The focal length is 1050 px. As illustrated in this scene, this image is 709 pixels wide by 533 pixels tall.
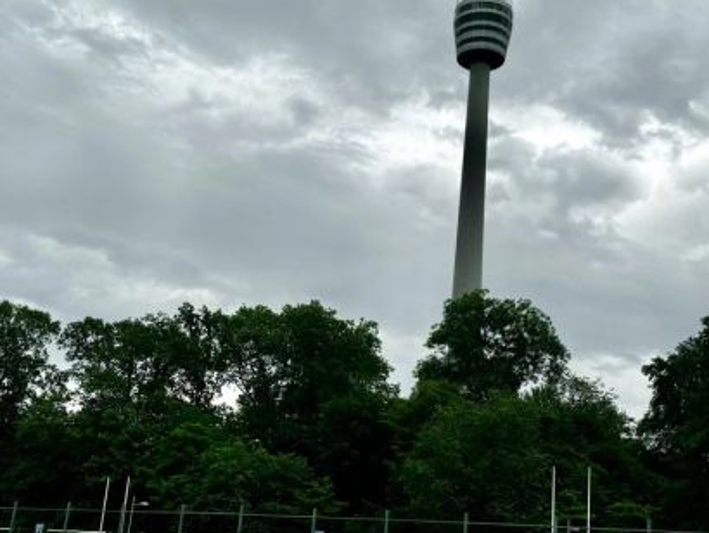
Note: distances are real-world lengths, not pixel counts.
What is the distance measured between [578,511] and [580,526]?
32.8ft

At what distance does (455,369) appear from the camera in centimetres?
7920

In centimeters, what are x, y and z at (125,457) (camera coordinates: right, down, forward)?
(-1607, 1350, 7364)

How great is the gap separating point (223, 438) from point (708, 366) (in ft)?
109

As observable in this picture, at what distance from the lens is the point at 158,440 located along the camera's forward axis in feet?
243

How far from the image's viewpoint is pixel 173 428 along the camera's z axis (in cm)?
7422

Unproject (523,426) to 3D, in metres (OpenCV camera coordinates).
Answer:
(9.57, 9.14, 59.37)

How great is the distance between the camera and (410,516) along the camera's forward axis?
61.7 m

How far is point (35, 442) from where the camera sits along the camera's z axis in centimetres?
7759

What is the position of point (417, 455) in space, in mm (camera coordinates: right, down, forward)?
(3791, 11416, 62704)

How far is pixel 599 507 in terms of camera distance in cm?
5931

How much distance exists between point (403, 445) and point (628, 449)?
15.0 m

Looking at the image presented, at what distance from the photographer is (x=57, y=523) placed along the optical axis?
2979 inches

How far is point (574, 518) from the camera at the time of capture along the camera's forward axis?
186ft

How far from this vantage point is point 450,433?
5980 centimetres
